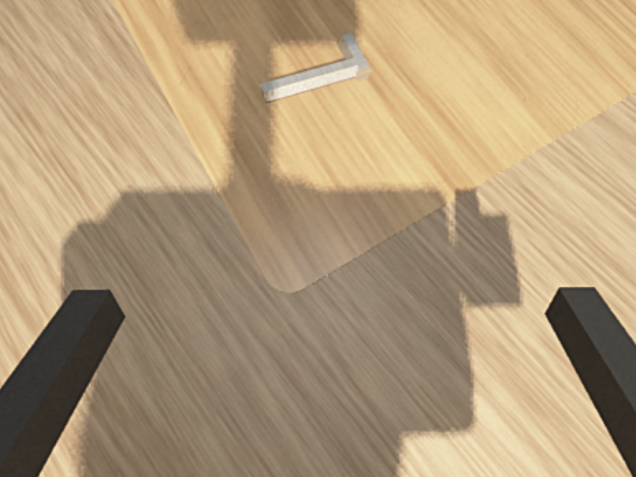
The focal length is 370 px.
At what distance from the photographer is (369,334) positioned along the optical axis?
134 mm

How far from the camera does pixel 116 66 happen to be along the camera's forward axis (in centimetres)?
17.2

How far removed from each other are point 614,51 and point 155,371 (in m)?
0.247

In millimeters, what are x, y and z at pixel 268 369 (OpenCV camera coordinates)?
(-17, 45, 131)

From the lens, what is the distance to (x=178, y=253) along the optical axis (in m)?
0.145

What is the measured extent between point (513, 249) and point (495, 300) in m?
0.022

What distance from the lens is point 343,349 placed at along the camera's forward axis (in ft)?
0.435

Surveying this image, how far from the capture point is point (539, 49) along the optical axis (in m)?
0.170

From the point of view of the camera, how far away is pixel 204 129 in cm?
16.0

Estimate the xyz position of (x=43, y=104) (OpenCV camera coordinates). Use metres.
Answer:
(-0.118, -0.058, 0.166)

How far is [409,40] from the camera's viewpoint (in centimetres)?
17.3

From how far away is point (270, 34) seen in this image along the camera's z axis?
0.175m
